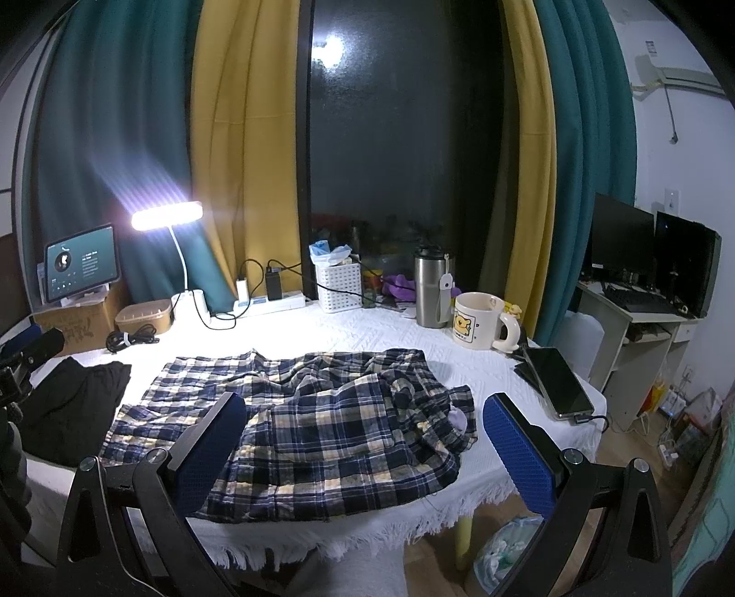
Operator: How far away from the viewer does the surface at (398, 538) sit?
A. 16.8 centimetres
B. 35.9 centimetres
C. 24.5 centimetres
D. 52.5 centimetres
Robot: C.
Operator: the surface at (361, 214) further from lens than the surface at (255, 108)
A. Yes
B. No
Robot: A.
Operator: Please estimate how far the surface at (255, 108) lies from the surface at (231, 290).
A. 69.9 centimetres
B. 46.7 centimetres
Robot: B.
